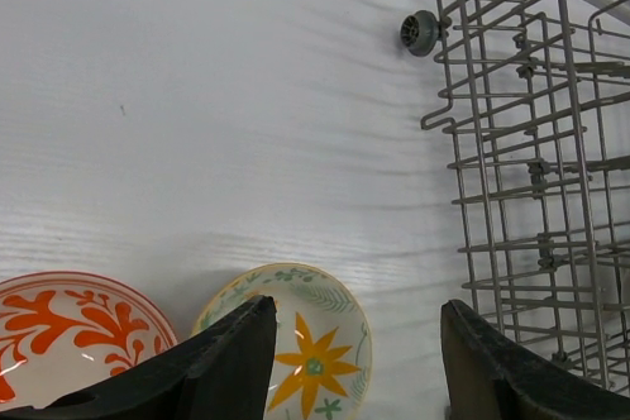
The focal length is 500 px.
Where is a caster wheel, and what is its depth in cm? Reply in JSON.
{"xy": [419, 28], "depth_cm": 39.5}
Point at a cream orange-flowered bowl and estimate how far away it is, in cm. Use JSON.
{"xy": [53, 333], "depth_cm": 26.5}
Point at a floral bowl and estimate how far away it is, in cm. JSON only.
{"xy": [320, 371], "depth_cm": 34.4}
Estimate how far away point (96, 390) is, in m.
0.079
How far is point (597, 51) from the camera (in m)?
0.548
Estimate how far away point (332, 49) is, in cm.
38.7
